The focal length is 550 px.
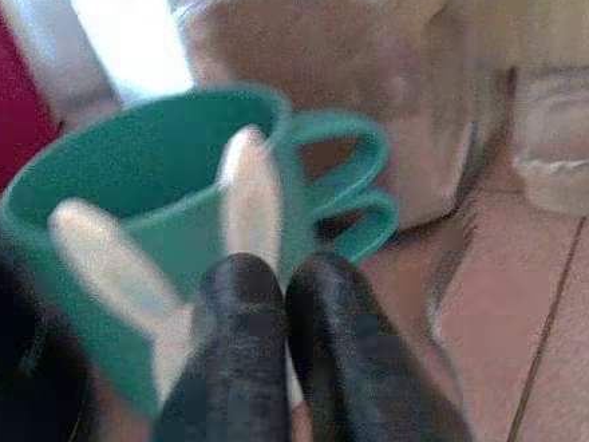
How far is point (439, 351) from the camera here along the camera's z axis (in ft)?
0.59

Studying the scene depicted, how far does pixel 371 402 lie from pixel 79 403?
13.9 cm

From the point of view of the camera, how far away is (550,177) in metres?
0.22

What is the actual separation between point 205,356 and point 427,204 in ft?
0.50

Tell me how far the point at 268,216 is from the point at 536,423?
0.325 ft

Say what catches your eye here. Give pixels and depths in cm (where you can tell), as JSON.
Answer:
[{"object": "stacked teal cups", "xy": [163, 190]}, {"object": "white utensil handle", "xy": [249, 197], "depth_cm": 11.5}]

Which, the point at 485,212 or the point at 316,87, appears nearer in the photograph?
the point at 316,87

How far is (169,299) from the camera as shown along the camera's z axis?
0.12 m

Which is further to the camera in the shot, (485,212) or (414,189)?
(485,212)

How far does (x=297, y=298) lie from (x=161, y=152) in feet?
0.32

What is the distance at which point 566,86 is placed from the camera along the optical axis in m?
0.20

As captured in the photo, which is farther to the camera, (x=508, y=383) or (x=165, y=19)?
(x=165, y=19)

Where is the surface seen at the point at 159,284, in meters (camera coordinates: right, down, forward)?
(-0.030, 0.014, 0.116)

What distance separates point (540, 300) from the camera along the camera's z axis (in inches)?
7.40

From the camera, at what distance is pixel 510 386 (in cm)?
16.3

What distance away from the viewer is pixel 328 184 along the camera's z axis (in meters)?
0.17

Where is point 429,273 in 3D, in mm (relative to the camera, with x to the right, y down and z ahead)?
(51, 20, 209)

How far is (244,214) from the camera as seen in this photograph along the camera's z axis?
11.6 centimetres
